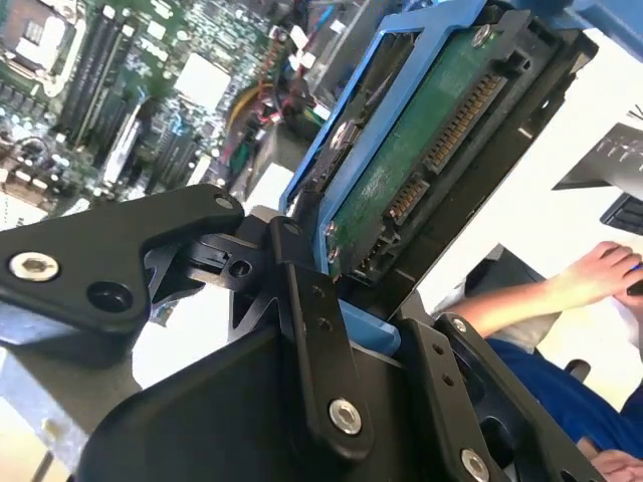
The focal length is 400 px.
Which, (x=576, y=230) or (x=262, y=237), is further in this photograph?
(x=576, y=230)

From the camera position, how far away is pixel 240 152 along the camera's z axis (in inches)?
17.45

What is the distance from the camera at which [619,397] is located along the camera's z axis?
4.077 feet

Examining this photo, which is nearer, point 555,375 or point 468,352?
point 468,352

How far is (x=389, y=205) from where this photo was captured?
109mm

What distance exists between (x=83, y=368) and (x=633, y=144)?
67.8 centimetres

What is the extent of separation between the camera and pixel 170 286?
10.0 cm

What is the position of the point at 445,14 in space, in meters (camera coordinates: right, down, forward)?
(0.038, -0.067, 0.118)

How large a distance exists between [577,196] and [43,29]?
77.7 cm

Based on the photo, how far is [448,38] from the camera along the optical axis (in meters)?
0.114

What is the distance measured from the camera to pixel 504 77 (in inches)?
3.64

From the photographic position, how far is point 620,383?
122.1 centimetres

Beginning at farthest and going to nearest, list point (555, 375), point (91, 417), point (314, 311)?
point (555, 375) > point (314, 311) > point (91, 417)

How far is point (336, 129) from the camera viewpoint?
172 millimetres

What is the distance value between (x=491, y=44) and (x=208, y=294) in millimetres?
345

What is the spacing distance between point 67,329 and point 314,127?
36.3cm

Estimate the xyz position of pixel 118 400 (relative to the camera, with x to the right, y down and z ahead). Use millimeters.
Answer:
(-32, 26, 63)

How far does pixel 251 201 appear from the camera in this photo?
343mm

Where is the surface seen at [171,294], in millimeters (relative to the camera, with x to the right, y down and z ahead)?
(-37, 14, 100)

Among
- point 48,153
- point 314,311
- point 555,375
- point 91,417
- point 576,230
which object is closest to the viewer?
point 91,417

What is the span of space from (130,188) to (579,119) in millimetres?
568

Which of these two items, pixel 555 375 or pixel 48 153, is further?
pixel 555 375

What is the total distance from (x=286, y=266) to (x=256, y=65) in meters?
0.385
